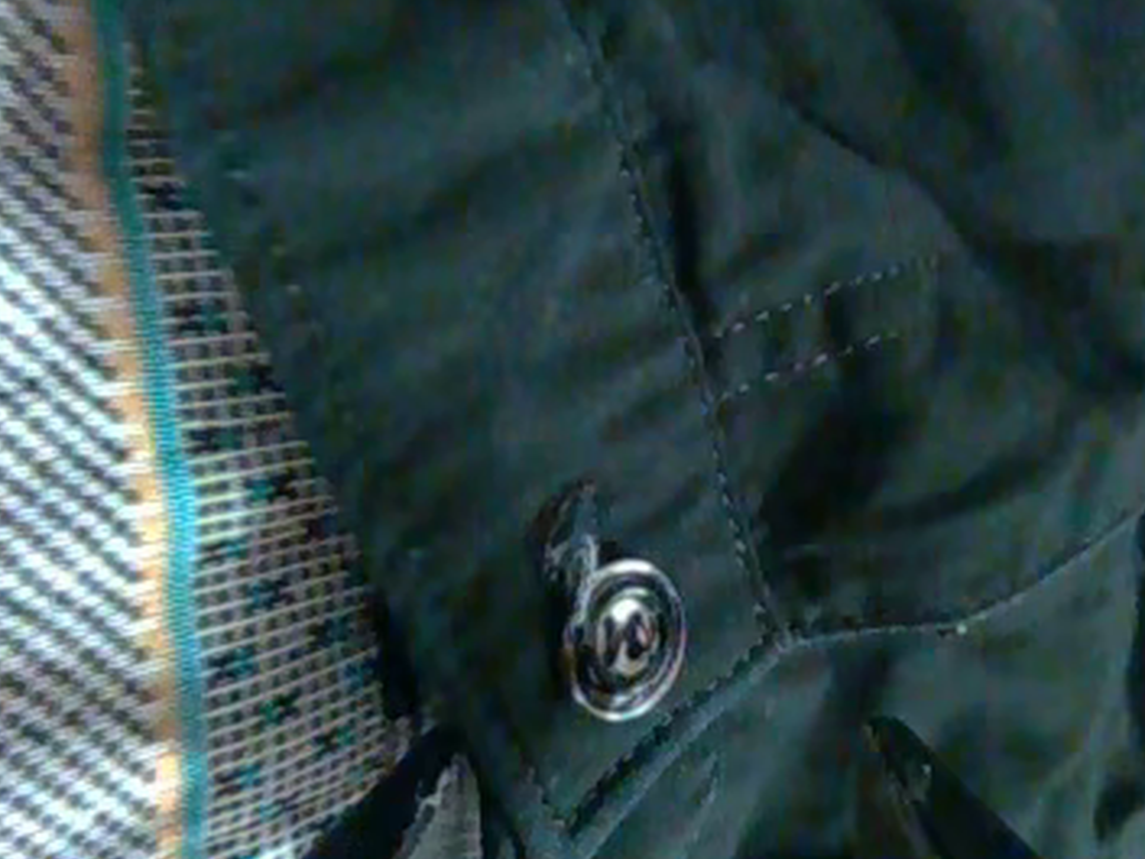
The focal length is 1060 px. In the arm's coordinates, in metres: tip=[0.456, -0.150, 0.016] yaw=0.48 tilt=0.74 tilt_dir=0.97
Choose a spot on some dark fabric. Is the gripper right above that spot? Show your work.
Dark fabric: at (663, 212)
Going straight down, the gripper lands at: (638, 755)
Offset right in the image: about 0.010 m
Offset up in the image: about 0.051 m
Image right, in the arm's axes = (cos(yaw), sin(yaw)) = (cos(0.48), sin(0.48)) = (0.887, 0.462)
Image up, in the arm's axes = (-sin(yaw), cos(yaw)) = (-0.462, 0.887)
Move = offset right * image right + offset up * image up = 0.010 * (0.887, 0.462) + 0.051 * (-0.462, 0.887) = (-0.015, 0.050) m
New position = tip + move = (0.456, -0.150) + (-0.015, 0.050) = (0.441, -0.100) m
Distance to move = sqrt((-0.015)^2 + 0.050^2) = 0.052 m
Lined up (within 0.02 m)? 0.052 >= 0.02, so no
